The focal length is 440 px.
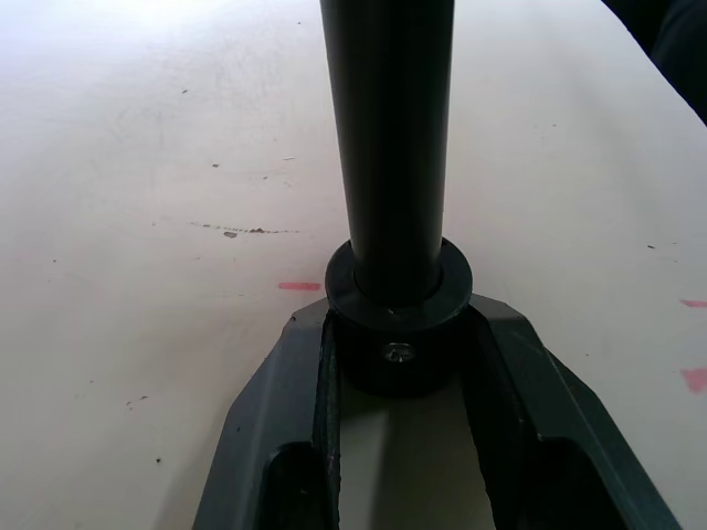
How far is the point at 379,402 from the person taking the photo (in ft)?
0.307

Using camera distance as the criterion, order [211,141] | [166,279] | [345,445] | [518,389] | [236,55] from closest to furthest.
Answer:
[518,389]
[345,445]
[166,279]
[211,141]
[236,55]

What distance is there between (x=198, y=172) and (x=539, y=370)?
0.439 feet

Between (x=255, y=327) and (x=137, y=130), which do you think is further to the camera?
(x=137, y=130)

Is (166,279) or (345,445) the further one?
(166,279)

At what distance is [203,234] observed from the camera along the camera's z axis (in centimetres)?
13.3

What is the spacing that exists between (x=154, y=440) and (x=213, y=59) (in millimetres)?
193

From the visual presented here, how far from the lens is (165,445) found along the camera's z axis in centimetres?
9.0

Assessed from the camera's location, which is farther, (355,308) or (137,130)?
(137,130)

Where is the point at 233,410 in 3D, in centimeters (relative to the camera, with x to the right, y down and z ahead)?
(-1.8, 2.1, 6.4)

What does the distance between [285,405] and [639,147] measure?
0.547 ft

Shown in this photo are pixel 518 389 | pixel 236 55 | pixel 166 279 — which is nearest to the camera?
pixel 518 389

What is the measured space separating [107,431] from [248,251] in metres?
0.057

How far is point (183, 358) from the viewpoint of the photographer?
103 millimetres

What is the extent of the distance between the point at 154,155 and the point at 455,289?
0.138 metres

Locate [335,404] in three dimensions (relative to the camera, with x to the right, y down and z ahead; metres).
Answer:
(-0.004, 0.025, 0.080)

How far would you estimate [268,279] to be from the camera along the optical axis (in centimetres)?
12.0

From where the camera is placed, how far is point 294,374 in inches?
2.62

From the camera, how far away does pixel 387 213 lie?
0.220ft

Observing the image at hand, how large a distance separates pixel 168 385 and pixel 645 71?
9.24 inches

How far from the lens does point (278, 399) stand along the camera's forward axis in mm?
63

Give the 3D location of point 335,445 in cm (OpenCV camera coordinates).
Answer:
(-0.3, 3.1, 7.5)

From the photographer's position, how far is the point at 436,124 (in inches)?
2.56
